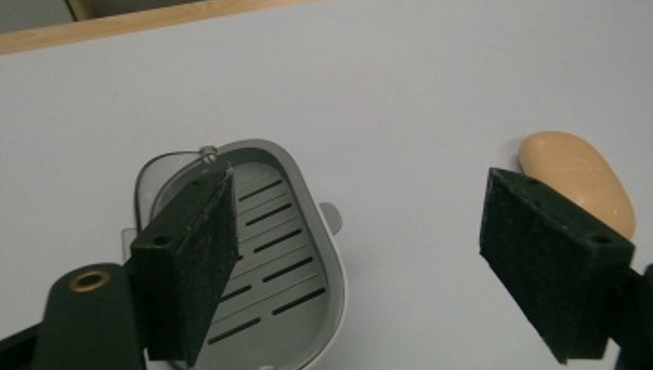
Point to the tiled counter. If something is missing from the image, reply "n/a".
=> n/a
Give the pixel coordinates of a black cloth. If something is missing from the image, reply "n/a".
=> n/a
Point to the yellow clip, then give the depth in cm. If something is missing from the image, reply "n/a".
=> n/a
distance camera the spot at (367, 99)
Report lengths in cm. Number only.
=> 32.6
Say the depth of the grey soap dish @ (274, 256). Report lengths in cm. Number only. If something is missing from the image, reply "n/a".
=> 19.3
